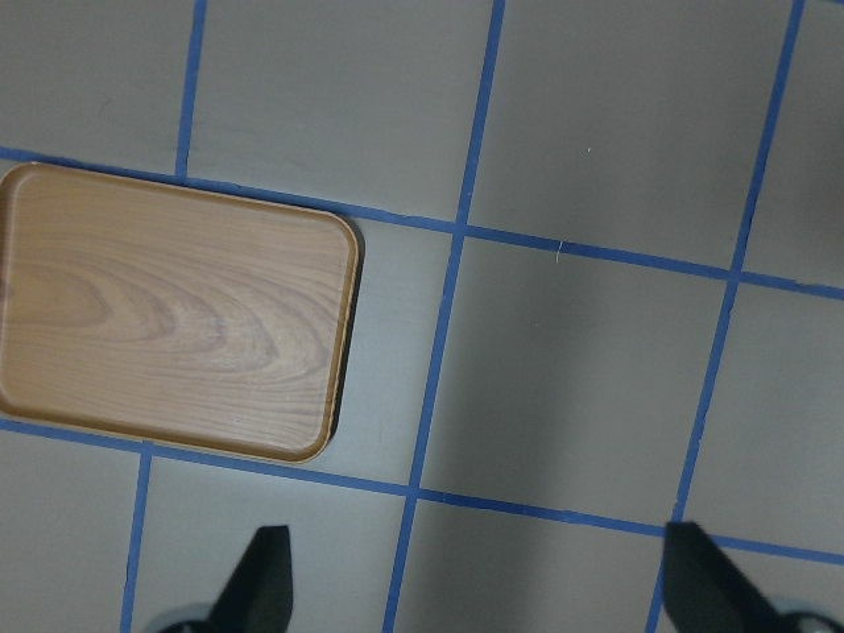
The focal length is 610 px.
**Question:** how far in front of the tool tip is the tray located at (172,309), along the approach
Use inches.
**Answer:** Around 14.8 inches to go.

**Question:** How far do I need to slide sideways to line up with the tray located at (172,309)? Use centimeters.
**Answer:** 23.3 centimeters left.

